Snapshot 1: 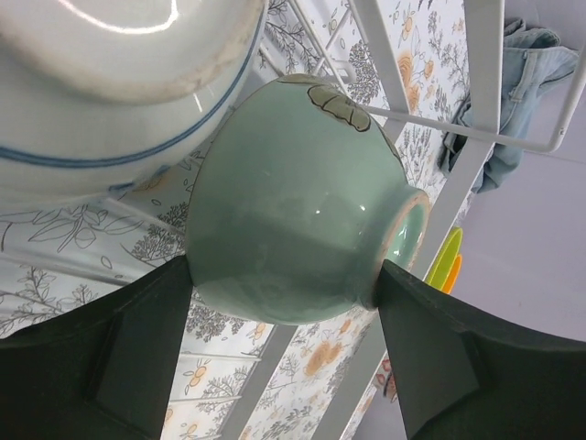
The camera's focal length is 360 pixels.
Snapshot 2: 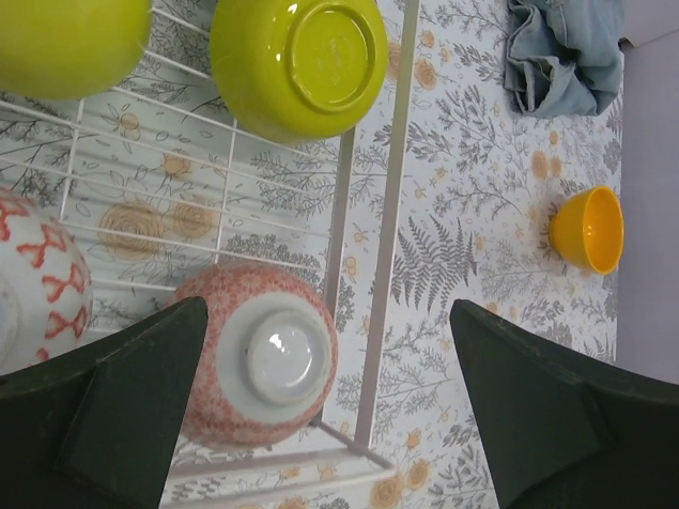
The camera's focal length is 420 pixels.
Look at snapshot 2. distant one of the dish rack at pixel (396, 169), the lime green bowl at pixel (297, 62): The dish rack
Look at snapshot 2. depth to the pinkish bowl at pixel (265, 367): 20.8 centimetres
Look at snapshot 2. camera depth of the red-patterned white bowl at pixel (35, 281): 16.6 centimetres
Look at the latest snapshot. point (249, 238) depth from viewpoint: 31.8 centimetres
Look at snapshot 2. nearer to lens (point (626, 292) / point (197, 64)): Point (197, 64)
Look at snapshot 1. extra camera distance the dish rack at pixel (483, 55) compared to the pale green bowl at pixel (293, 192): 4.2 centimetres
